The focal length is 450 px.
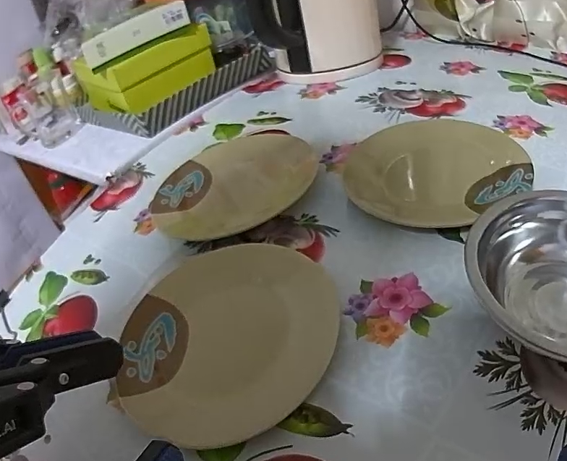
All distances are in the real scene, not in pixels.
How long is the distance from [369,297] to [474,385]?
0.087 m

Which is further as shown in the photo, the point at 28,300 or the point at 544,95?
the point at 544,95

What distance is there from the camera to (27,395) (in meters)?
0.120

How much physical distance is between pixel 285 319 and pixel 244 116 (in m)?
0.324

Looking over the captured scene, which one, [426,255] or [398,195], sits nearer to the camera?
[426,255]

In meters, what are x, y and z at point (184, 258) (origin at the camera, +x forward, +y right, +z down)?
(0.348, -0.079, 0.020)

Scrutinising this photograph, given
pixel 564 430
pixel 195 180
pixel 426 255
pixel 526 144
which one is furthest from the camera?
pixel 195 180

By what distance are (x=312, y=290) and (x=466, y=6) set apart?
548 mm

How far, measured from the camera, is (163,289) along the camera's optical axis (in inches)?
12.12

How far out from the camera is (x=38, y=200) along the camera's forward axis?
109.2 cm

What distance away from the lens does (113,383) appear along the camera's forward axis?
0.273 m

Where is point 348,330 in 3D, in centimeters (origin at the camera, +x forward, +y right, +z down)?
(25.4, 3.7, 5.8)

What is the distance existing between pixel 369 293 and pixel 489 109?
271mm

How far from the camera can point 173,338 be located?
0.282 metres

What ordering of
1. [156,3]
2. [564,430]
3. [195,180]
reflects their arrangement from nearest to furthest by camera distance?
[564,430]
[195,180]
[156,3]

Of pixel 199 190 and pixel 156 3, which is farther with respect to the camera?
pixel 156 3

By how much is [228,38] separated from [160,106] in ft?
0.556

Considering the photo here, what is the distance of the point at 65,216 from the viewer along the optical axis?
3.314 feet

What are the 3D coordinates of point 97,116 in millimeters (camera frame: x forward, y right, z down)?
(658, -301, -190)

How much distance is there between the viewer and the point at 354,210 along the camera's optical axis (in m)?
0.336

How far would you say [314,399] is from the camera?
0.225m

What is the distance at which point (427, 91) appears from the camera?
1.550ft

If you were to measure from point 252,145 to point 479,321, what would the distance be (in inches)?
10.86
